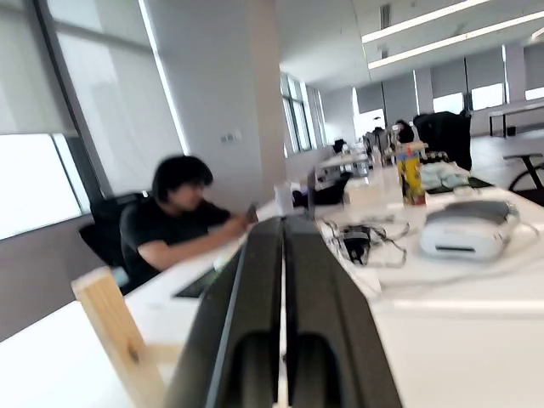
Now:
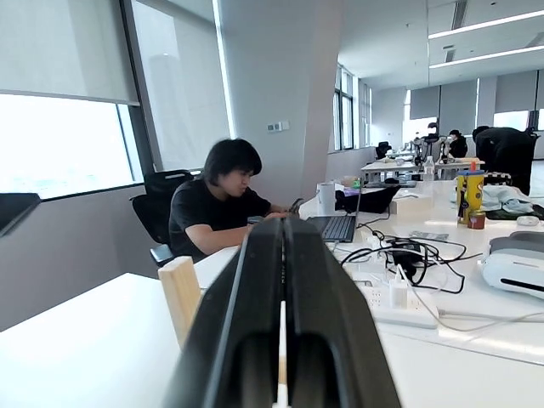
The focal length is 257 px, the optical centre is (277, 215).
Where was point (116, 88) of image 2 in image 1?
[48, 120]
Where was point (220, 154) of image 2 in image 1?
[166, 173]
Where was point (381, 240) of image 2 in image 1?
[333, 229]
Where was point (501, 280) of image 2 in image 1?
[436, 247]
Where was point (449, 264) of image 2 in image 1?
[393, 241]
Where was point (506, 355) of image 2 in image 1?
[441, 315]
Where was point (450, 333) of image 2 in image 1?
[392, 303]
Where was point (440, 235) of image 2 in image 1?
[388, 217]
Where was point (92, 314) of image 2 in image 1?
[35, 357]
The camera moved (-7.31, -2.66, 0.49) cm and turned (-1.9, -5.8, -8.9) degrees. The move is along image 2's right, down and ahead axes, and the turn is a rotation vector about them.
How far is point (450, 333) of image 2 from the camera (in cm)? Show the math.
Same point in image 1: (392, 303)
Lens distortion: small
With the camera's turn undone = (392, 303) rotated by (1.9, 5.8, 8.9) degrees = (408, 317)
Shift in x = 408 − 450 = -42 px
Pixels from centre = 408 − 277 = 131 px
Depth = (focal length × move right − pixels from centre × move ahead) ÷ shift = (257 × (-7.31) − 131 × 0.49) ÷ (-42) = (-1878.67 − 64.19) ÷ (-42) = -1942.86 ÷ (-42) = 46.3 cm
